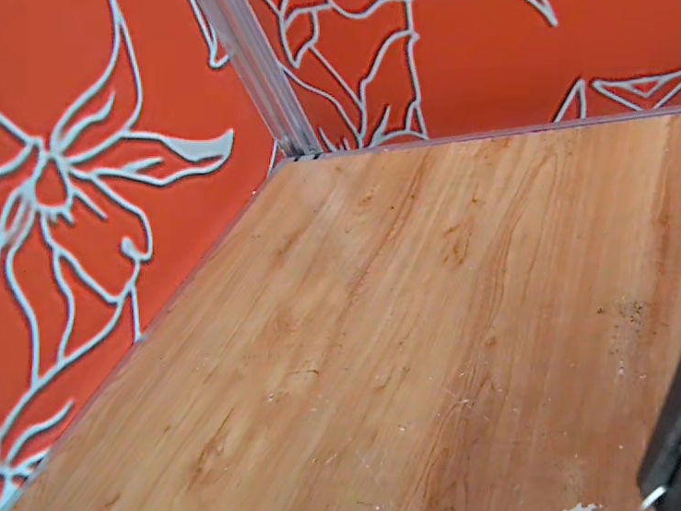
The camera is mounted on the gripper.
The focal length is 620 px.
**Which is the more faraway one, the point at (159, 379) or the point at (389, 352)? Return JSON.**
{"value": "point at (159, 379)"}

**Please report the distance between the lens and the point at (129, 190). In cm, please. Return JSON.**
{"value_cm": 67}

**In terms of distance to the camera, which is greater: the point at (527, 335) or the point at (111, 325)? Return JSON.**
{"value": "point at (111, 325)"}

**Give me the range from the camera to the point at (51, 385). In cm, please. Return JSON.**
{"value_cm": 60}

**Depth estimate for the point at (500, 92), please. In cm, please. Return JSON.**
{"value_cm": 69}

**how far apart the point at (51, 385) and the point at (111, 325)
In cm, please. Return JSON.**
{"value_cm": 7}

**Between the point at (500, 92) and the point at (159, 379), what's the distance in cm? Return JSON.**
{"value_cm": 44}

